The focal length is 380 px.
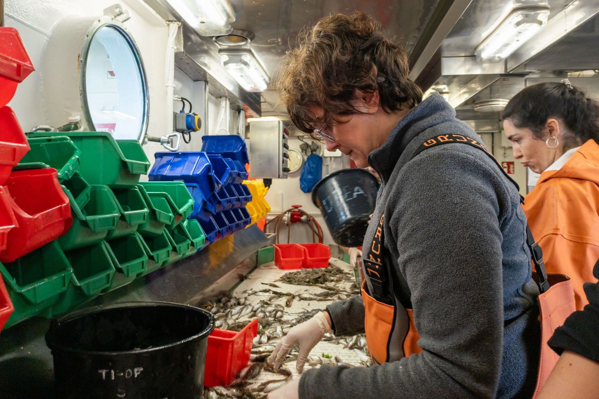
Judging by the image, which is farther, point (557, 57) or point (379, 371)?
point (557, 57)

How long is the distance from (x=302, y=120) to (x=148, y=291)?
1506mm

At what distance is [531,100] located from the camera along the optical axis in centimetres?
217

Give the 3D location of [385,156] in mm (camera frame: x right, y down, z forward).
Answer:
(249, -123, 1088)

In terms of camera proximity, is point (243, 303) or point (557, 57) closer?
point (243, 303)

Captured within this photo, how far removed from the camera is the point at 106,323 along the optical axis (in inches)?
59.7

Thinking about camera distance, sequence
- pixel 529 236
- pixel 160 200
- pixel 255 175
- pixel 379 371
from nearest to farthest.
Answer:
1. pixel 379 371
2. pixel 529 236
3. pixel 160 200
4. pixel 255 175

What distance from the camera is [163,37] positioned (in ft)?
11.9

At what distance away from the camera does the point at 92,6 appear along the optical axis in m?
2.72

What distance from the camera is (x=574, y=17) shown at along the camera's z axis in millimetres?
3295

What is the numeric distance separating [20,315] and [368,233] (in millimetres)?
1048

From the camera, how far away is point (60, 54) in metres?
2.30

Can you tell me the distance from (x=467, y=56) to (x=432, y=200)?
166 inches

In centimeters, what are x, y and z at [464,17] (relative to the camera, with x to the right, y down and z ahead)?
(145, -160, 333)

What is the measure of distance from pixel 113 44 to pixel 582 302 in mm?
3398

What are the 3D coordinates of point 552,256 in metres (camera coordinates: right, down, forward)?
(1.21, 0.27, 1.80)

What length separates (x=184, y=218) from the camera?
2.25 meters

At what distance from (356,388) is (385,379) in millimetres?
71

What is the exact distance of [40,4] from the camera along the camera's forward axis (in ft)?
7.30

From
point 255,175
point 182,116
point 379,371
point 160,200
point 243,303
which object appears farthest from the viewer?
point 255,175

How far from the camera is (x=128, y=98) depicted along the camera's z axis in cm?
320

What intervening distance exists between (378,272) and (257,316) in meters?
2.02

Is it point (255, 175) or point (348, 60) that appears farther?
point (255, 175)
